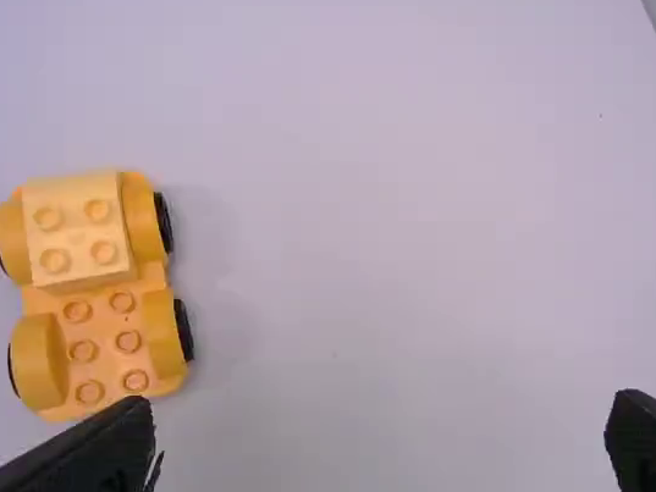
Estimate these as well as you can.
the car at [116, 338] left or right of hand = left
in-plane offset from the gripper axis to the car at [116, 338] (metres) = left by 0.10, down by 0.04
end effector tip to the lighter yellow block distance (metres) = 0.15
